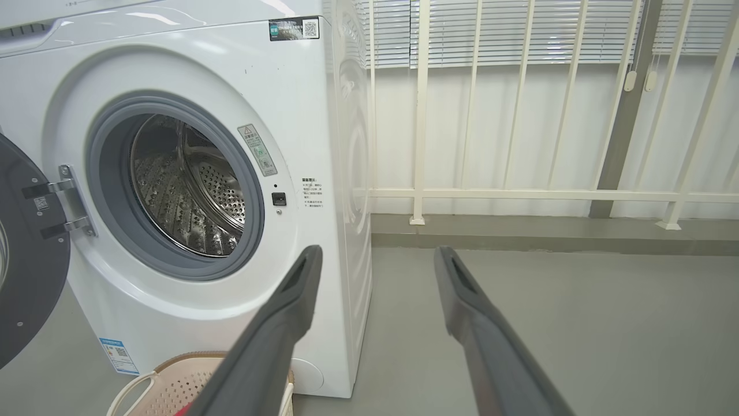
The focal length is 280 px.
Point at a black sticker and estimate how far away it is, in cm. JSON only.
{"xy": [293, 29], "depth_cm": 35.7}
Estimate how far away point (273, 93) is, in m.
0.38
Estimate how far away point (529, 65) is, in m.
1.09
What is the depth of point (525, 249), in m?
1.18
